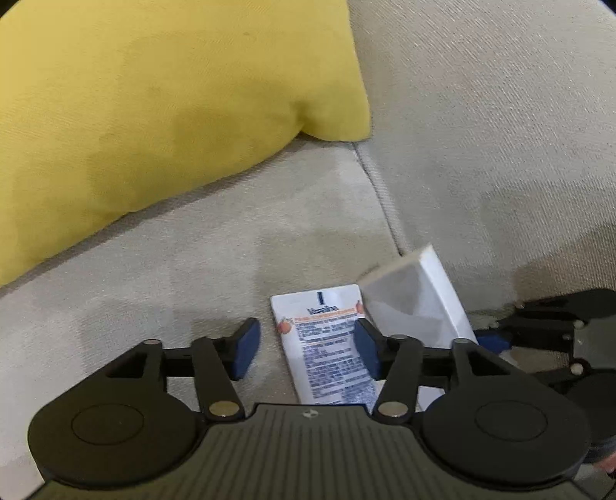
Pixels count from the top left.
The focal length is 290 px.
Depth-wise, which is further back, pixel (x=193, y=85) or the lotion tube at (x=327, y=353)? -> Farther: the lotion tube at (x=327, y=353)
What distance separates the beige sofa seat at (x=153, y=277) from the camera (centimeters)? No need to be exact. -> The camera is 15 centimeters from the beige sofa seat at (x=153, y=277).
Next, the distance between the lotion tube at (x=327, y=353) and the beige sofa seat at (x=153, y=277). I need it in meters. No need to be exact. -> Around 0.12 meters.
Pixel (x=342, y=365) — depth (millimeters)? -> 170 millimeters from the camera.
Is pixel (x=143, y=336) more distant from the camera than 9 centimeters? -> yes
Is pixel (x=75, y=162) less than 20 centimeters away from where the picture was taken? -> yes
